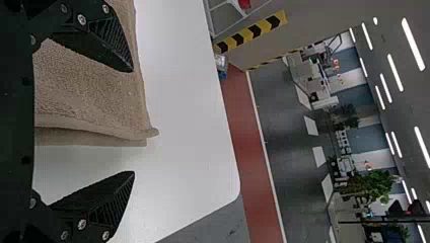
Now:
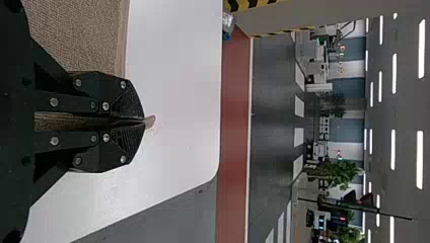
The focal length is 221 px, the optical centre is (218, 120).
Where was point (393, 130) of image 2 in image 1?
[416, 127]
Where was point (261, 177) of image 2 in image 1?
[291, 206]
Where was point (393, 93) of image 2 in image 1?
[402, 91]
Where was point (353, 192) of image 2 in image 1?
[397, 203]
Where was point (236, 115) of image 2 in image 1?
[250, 147]
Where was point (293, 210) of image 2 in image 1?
[337, 237]
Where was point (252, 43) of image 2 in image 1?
[248, 75]
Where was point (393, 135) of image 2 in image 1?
[418, 132]
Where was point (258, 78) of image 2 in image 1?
[262, 107]
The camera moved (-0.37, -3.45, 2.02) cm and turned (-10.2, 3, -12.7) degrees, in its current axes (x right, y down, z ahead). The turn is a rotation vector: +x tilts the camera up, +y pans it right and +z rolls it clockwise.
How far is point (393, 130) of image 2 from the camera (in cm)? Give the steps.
In image 1: (416, 127)
Lens distortion: small
Without the rotation = (416, 127) rotated by (10.2, -3, 12.7) degrees = (393, 129)
Parallax in y = 129 - 130 = -1 px, too small to triangulate
Depth: about 676.6 cm
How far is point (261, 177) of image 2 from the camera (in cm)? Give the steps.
In image 1: (291, 206)
Lens distortion: small
Without the rotation = (291, 206) rotated by (10.2, -3, 12.7) degrees = (260, 174)
Parallax in y = 174 - 177 = -3 px, too small to triangulate
Depth: about 352.0 cm
